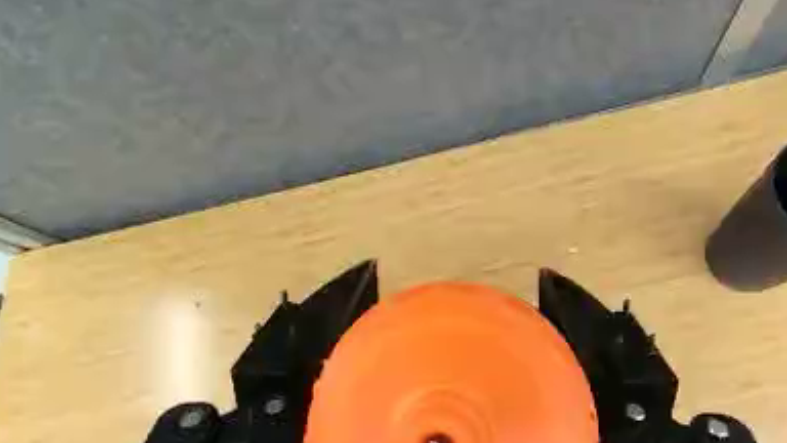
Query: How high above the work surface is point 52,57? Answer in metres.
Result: Around 0.242 meters
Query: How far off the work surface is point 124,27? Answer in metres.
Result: Around 0.251 meters
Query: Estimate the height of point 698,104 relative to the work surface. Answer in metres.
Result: Around 0.000 meters
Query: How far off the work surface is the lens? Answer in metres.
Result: Around 0.504 meters
